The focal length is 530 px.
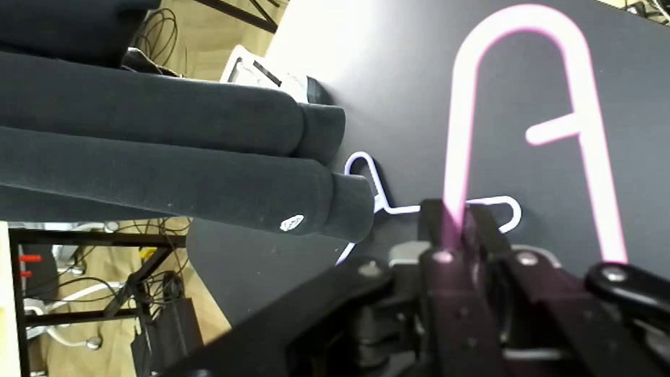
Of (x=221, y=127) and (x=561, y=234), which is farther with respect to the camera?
(x=561, y=234)

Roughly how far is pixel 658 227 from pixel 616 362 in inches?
18.94

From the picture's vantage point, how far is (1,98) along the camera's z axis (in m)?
0.37

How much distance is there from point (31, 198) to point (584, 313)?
42.2 cm

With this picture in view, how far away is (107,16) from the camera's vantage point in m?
0.44

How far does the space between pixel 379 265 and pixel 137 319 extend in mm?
2703

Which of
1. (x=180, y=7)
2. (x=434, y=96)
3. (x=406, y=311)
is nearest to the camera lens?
(x=406, y=311)

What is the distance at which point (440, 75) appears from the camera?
679 millimetres

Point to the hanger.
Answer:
(586,105)

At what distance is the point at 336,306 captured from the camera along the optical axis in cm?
10.7

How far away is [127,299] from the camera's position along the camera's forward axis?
256.3 centimetres

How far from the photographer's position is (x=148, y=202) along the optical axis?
42.1 cm

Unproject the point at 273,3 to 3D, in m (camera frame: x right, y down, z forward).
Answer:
(-0.224, -0.677, 1.938)

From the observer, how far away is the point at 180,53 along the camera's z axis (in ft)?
9.11

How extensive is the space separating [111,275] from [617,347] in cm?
303.2

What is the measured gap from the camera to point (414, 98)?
27.80 inches

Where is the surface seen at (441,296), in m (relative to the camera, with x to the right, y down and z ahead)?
(0.021, 0.021, 0.104)

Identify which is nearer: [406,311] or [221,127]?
[406,311]
